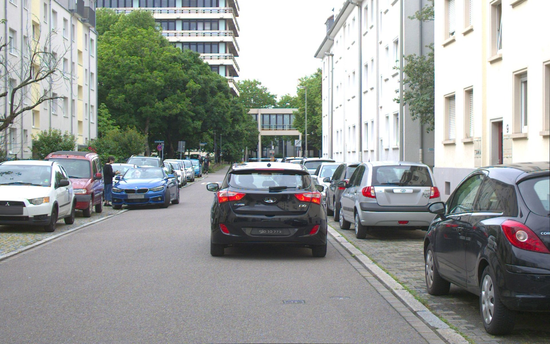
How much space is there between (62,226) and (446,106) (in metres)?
15.4

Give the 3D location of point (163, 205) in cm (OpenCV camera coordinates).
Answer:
(-348, 117, 3124)

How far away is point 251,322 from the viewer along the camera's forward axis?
9.21 meters

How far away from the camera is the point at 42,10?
197 ft

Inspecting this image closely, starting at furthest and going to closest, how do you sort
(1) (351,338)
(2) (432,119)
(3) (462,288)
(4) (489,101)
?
(2) (432,119) > (4) (489,101) > (3) (462,288) > (1) (351,338)

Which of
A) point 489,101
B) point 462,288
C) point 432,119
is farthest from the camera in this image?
point 432,119

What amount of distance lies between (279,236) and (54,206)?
7995 mm

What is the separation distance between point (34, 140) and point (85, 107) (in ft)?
53.6

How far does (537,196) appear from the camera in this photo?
8263 mm

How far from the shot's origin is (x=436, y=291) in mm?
10985

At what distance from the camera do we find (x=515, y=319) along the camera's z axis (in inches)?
316

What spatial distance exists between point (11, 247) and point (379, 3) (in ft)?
115

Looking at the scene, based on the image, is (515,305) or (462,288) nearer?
(515,305)

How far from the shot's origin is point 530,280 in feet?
26.0

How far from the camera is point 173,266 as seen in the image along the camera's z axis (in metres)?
13.9

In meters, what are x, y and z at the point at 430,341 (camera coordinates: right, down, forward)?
(1.35, 1.48, 8.45)

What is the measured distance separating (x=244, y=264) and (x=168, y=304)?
4.12 m

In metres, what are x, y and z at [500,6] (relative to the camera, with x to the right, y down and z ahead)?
(5.86, -4.15, 25.33)

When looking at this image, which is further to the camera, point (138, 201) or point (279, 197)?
point (138, 201)

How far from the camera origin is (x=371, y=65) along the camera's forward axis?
53.3 metres

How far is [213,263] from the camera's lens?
14.5m

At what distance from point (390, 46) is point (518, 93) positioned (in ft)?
79.5

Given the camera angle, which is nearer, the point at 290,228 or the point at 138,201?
the point at 290,228
